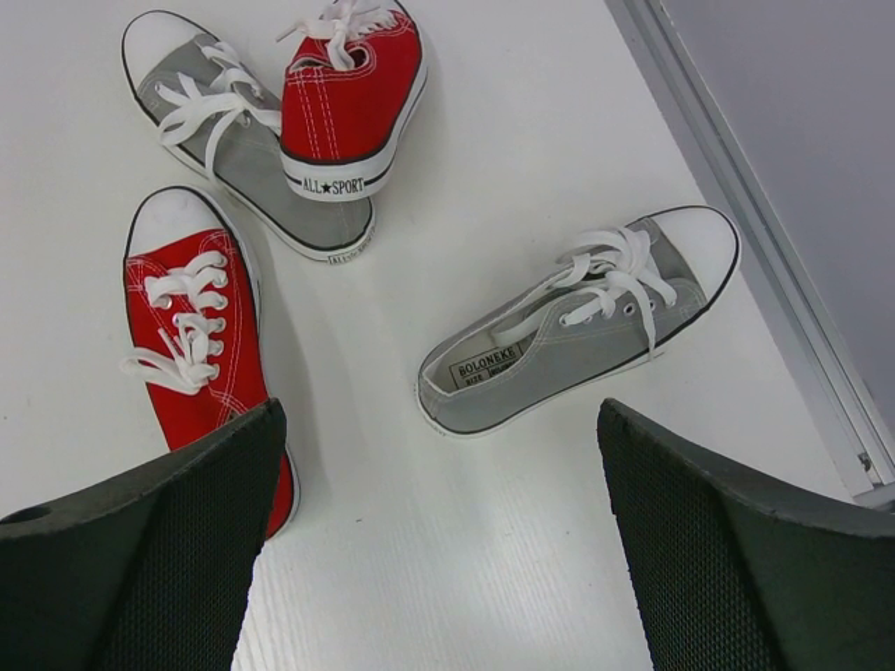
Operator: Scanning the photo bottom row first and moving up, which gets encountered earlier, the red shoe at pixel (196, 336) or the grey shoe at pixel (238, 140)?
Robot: the red shoe
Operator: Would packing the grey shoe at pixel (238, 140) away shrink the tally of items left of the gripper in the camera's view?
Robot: yes
